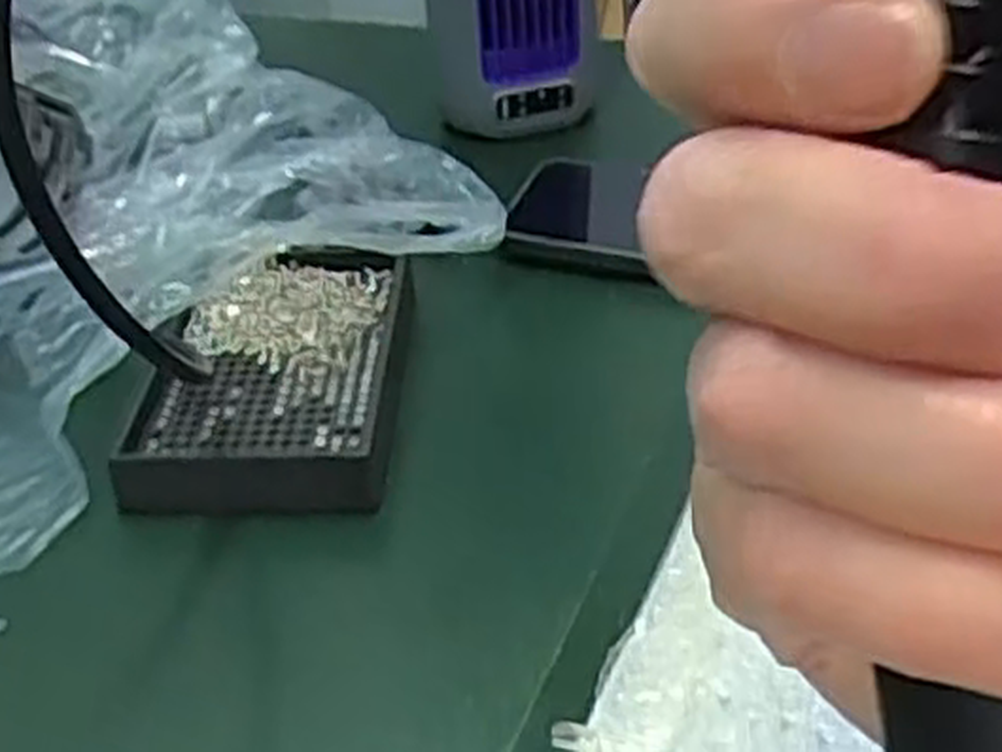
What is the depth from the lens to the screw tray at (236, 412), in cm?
46.6
